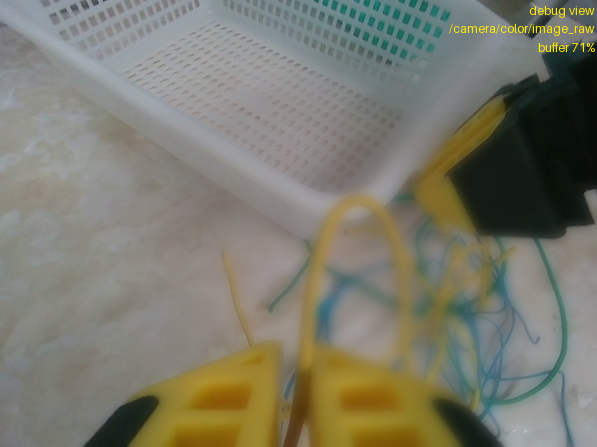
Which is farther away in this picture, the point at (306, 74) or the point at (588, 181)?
the point at (306, 74)
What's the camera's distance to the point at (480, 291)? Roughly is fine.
28 cm
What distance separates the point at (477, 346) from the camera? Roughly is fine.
26 cm
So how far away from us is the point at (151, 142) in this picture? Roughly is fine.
33 cm
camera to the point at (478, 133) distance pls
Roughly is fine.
18 cm
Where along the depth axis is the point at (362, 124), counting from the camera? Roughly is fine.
36 cm
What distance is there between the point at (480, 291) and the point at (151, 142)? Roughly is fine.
30 cm
